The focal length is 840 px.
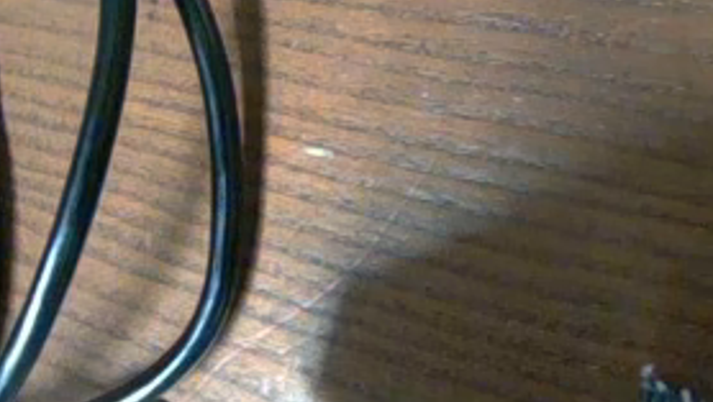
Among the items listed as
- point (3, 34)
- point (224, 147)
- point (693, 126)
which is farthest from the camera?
point (3, 34)

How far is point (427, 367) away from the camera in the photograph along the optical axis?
110mm

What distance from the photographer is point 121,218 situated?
0.134m

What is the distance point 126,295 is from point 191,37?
0.139 feet

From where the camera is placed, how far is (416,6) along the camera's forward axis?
0.366ft

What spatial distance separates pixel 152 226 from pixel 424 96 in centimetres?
4.9

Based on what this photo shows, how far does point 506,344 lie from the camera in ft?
0.345

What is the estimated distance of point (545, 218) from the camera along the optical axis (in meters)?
0.103

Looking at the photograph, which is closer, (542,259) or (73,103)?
(542,259)

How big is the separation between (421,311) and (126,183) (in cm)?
5.3

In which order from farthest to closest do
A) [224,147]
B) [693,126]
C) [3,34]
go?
[3,34] → [224,147] → [693,126]

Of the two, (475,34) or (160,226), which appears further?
(160,226)

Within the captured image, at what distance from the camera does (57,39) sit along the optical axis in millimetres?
141

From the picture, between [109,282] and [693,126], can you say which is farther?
[109,282]

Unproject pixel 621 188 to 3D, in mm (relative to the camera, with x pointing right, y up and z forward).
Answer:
(32, 2, 99)

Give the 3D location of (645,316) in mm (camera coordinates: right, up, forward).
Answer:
(34, -14, 97)

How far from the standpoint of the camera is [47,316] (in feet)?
0.370

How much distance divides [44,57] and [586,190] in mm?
94

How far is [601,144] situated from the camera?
0.100 metres

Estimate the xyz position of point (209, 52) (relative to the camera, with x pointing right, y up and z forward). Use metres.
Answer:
(-0.021, 0.022, 0.121)

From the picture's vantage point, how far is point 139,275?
5.21 inches
